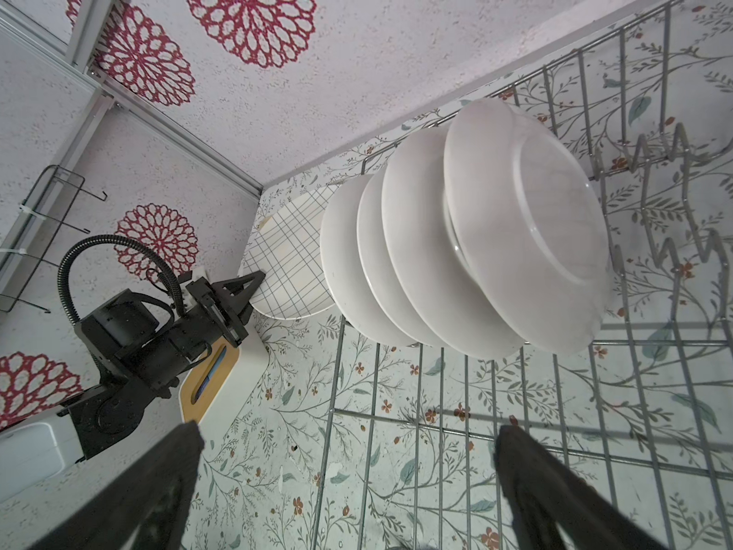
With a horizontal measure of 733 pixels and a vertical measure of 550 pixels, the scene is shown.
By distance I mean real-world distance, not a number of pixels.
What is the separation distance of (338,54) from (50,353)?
27.59 inches

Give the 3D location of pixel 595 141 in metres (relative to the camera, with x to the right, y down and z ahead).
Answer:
(0.243, -0.134, 0.340)

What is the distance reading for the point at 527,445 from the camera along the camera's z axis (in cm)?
8.5

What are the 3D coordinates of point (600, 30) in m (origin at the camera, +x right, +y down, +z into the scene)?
(0.282, -0.278, 0.381)

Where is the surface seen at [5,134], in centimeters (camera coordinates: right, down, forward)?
(-62.0, -22.5, 48.5)

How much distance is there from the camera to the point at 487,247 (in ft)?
0.64

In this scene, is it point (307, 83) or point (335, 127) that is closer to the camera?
point (307, 83)

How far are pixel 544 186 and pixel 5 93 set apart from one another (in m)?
0.83

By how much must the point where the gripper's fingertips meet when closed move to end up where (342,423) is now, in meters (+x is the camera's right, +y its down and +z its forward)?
(-0.027, 0.133, 0.311)

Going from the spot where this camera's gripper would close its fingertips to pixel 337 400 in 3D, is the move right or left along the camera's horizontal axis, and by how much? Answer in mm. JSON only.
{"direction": "left", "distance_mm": 35}

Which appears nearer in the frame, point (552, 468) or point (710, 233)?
point (552, 468)

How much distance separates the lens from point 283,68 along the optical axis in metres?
0.53

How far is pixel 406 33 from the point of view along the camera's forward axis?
46.1cm

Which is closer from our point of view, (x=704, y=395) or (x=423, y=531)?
(x=704, y=395)

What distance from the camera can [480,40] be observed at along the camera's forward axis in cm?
45.9

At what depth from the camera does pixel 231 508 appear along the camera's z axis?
475 mm

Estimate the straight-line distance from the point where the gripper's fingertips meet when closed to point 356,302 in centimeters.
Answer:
18.6

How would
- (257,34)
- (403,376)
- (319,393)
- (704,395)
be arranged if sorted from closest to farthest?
(704,395) → (403,376) → (319,393) → (257,34)

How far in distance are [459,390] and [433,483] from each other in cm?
9.0

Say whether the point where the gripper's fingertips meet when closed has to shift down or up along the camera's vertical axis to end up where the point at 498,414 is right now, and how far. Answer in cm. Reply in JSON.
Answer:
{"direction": "down", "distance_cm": 7.7}

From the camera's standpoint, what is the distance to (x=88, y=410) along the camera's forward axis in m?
0.32

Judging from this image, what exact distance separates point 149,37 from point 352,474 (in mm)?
729

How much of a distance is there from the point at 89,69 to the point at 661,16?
892 mm

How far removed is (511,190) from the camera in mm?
204

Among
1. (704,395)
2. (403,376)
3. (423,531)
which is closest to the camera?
(704,395)

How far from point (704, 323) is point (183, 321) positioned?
1.717 feet

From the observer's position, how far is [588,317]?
23.3 cm
